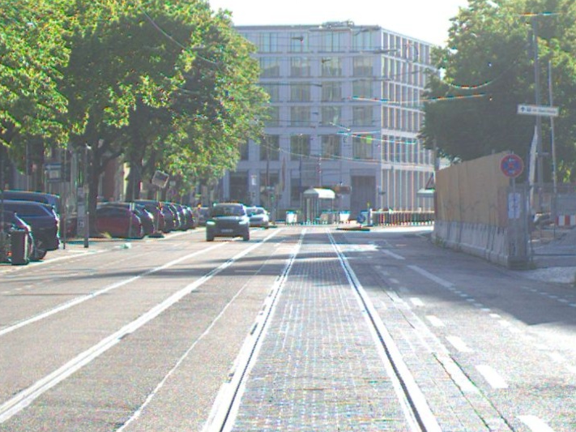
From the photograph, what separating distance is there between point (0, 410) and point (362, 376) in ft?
17.2

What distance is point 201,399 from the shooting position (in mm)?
21390

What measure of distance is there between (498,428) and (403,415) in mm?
1410

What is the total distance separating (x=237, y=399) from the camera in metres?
21.6

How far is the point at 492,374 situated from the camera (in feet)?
82.4

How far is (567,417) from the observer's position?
2002 centimetres

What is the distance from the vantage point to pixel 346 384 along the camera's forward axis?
2320cm

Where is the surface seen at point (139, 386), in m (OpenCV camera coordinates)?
(-1.21, 1.39, 22.77)

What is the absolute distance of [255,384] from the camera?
23.5 meters

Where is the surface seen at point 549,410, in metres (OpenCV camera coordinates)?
(1.95, 1.44, 20.64)

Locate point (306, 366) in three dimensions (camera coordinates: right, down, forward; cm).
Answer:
(17, 138, 2552)

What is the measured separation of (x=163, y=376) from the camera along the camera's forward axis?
78.9 feet

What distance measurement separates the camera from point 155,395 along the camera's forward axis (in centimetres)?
2193

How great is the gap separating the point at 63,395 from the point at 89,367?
337 centimetres

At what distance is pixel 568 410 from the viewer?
20.7 meters
